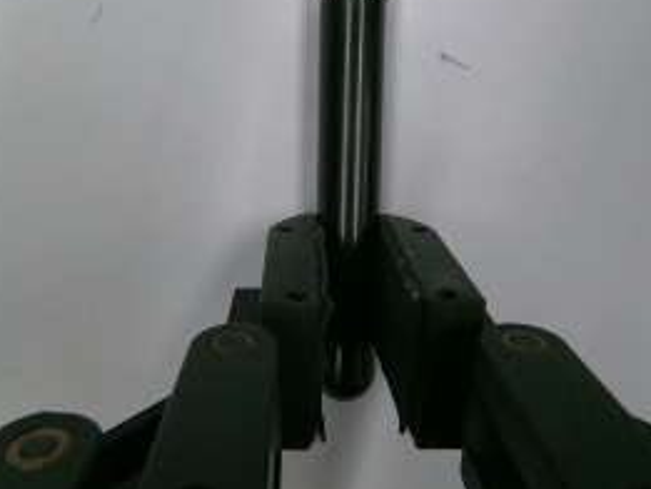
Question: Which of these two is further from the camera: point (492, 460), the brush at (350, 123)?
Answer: the brush at (350, 123)

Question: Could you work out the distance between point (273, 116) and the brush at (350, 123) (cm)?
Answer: approx. 2.1 centimetres

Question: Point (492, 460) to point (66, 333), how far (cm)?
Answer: approx. 8.5 centimetres

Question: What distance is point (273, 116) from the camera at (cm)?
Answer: approx. 10.8 centimetres

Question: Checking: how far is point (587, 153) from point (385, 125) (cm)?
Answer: approx. 4.3 centimetres

